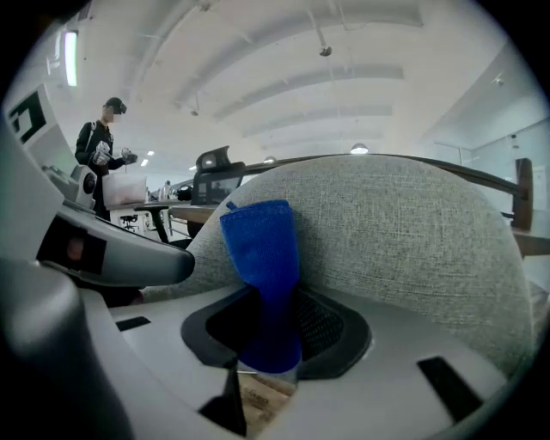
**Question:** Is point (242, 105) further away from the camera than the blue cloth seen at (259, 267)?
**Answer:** yes

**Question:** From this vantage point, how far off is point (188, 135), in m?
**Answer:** 3.68 meters

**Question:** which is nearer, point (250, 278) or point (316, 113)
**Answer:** point (250, 278)

